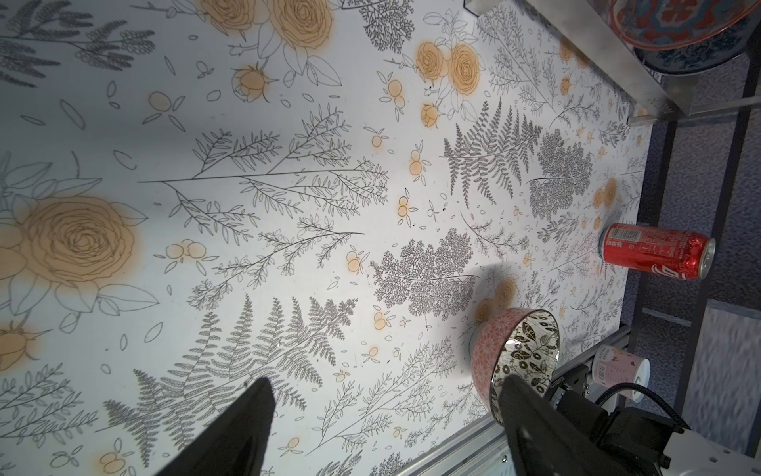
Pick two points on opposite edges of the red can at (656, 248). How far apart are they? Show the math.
Actual size ≈ 6.3 cm
Edge pixels: (652, 273), (660, 228)
Size in the image = sqrt((660 - 652)^2 + (273 - 228)^2) = 46 px
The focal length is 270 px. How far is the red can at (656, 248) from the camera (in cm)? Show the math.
Distance = focal length * actual size / size in the image = 270 * 6.3 / 46 = 37.0 cm
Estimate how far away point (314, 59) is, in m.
0.179
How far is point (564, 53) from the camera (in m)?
0.319
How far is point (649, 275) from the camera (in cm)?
56.9
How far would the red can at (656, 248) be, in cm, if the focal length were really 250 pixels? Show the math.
Distance = focal length * actual size / size in the image = 250 * 6.3 / 46 = 34.2 cm
